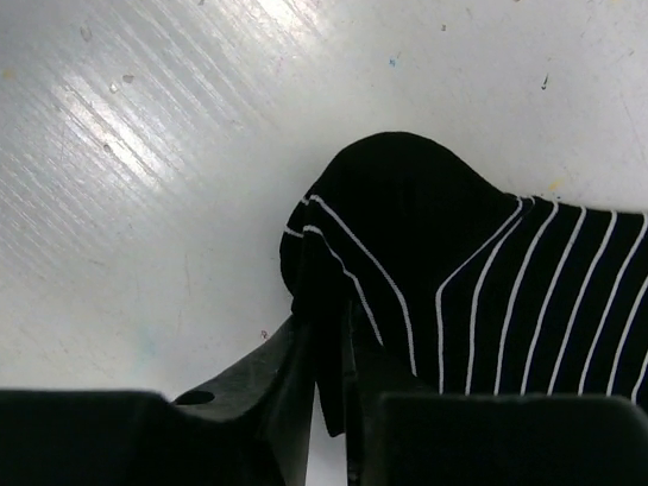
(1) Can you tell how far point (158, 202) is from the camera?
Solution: 5.5 in
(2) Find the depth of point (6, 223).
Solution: 5.5 in
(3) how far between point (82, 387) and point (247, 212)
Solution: 3.1 in
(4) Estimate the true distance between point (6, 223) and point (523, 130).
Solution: 6.1 in
